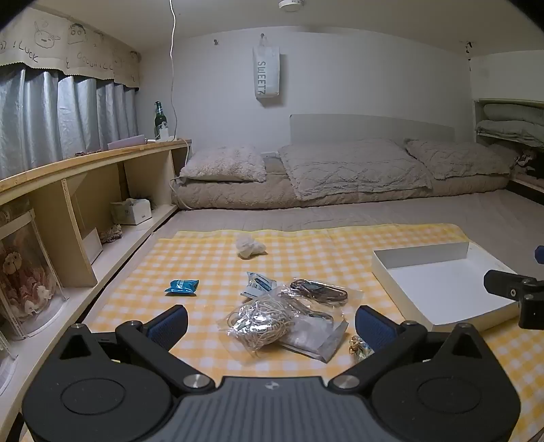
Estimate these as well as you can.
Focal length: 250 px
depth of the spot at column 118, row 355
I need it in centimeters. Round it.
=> It's 8 cm away.
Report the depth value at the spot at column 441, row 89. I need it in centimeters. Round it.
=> About 114 cm.
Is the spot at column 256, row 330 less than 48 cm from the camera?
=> yes
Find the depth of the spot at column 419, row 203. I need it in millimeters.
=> Around 979 mm.
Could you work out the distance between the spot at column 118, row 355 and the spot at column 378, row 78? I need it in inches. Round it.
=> About 65 in.
